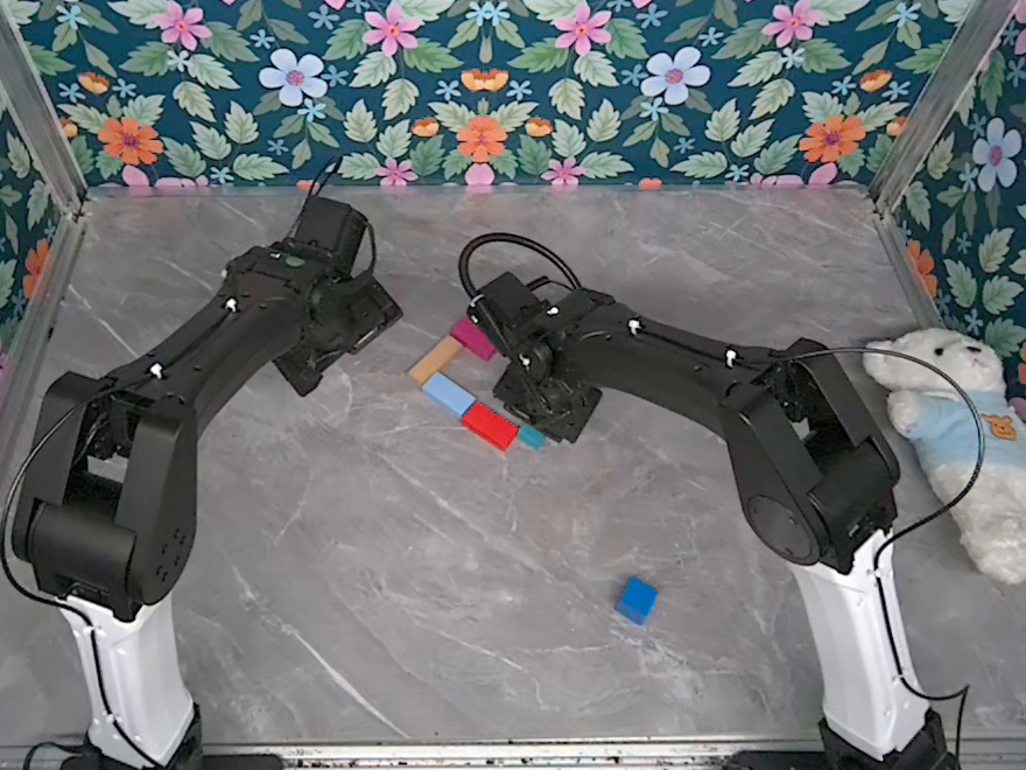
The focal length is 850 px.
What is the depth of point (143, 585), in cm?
50.5
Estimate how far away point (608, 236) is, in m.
1.177
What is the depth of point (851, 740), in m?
0.649
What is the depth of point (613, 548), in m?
0.908
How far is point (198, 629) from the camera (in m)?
0.853
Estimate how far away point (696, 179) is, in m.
1.254
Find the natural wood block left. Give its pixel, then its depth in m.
(449, 350), 1.048 m
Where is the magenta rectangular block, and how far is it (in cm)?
(466, 331), 106.2 cm
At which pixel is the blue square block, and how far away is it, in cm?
(637, 602), 85.9 cm
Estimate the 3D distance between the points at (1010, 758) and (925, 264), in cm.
62.3
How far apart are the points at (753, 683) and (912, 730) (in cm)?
18.8
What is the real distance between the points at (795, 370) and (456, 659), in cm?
46.1
